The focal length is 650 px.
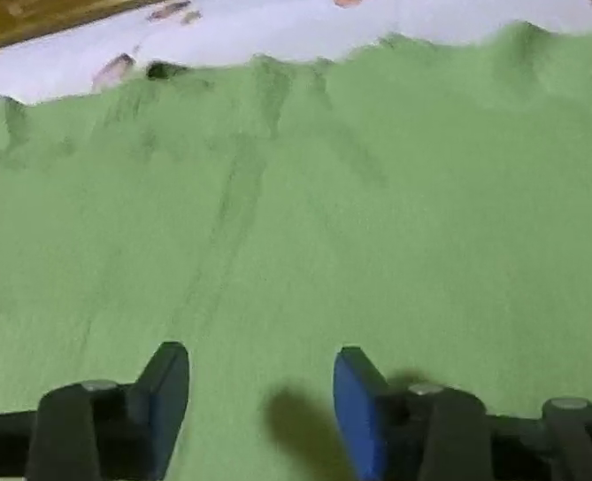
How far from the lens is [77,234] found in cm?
29.0

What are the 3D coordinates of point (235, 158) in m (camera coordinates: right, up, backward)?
(-0.027, 0.037, -0.296)

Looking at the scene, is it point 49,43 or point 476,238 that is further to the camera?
point 49,43

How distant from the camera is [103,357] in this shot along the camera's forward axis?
23.5cm

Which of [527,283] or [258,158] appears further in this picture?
[258,158]

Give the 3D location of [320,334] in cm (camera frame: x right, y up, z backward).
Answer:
(0.8, -3.1, -21.4)

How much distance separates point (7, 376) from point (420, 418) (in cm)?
19.7

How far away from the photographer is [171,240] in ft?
0.881

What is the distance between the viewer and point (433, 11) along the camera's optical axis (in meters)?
0.342

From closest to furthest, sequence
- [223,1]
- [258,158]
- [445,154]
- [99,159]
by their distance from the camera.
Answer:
[445,154]
[258,158]
[99,159]
[223,1]

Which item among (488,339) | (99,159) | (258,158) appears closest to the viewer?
(488,339)

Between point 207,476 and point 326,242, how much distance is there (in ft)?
0.315

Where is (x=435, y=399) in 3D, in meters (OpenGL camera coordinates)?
(0.022, -0.025, -0.098)

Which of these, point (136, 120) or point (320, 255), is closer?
point (320, 255)

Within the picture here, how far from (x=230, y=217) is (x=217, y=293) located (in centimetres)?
4.0

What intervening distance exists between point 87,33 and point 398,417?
44.8 cm

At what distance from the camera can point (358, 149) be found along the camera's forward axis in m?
0.274

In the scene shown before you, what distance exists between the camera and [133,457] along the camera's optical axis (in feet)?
0.324

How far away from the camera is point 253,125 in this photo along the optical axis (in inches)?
12.15

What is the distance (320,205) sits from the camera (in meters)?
0.258

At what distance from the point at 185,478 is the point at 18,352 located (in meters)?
0.101

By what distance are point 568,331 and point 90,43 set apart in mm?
393

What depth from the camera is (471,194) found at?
0.775 feet
